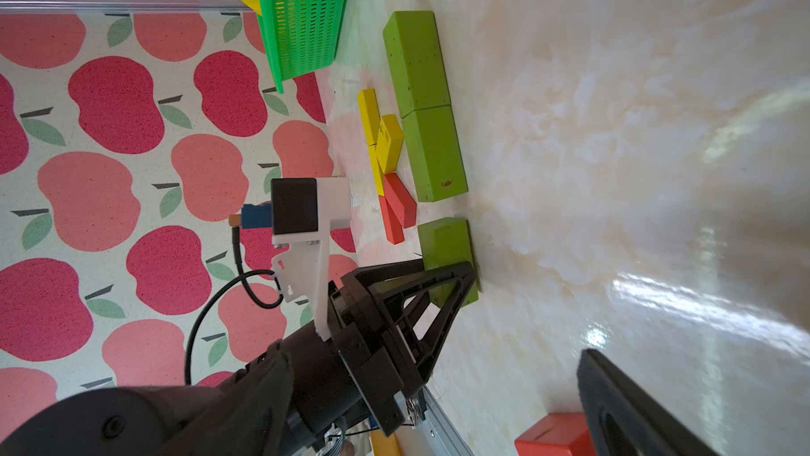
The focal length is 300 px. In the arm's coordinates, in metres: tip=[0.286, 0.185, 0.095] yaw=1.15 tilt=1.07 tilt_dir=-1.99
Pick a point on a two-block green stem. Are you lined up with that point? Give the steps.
Two-block green stem: pixel (425, 106)
Going straight down, the gripper lands at: (610, 276)
Error right in the image ≈ -0.134 m
Error up in the image ≈ 0.048 m
Image right, in the arm's axes = (cos(yaw), sin(yaw)) = (cos(1.15), sin(1.15)) = (0.408, 0.913)
Image up, in the arm's axes = (-sin(yaw), cos(yaw)) = (-0.913, 0.408)
Move = error right * image right + error up * image up = -0.134 * (0.408, 0.913) + 0.048 * (-0.913, 0.408) = (-0.098, -0.103) m
Goal = tip + move = (0.286, 0.185) + (-0.098, -0.103) = (0.188, 0.082) m
Length of the move = sqrt((-0.098)^2 + (-0.103)^2) = 0.142 m
Lined up (within 0.02 m)? 0.142 >= 0.02, so no
